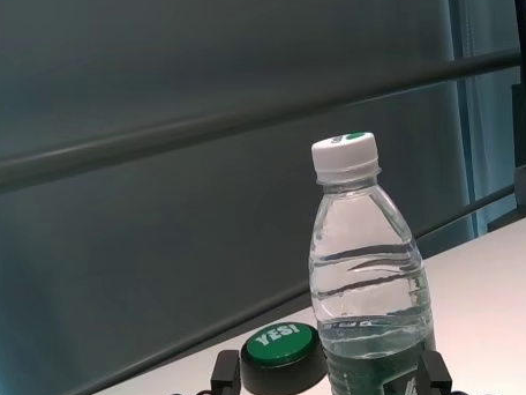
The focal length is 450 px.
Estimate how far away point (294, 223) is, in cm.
111.7
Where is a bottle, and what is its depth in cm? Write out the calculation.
Location: (367, 270)
Edges: (313, 300), (425, 281)
Size in the image = sqrt((425 - 313)**2 + (300 - 281)**2) = 114 px
Real size ~ 5.9 cm
Distance from the camera = focal length * real size / size in the image = 450 * 5.9 / 114 = 23.3 cm
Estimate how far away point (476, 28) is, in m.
1.401
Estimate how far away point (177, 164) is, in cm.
93.4
